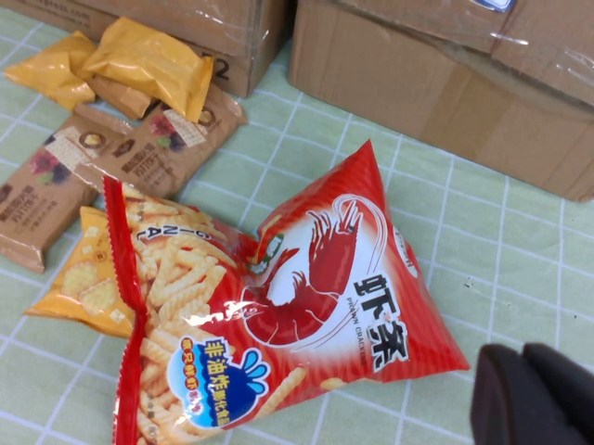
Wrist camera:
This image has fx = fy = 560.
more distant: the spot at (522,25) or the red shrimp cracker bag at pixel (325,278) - The spot at (522,25)
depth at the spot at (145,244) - 322 millimetres
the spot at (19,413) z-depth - 326 millimetres
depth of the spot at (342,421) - 354 millimetres
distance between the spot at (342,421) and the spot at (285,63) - 335 millimetres
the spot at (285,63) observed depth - 534 millimetres
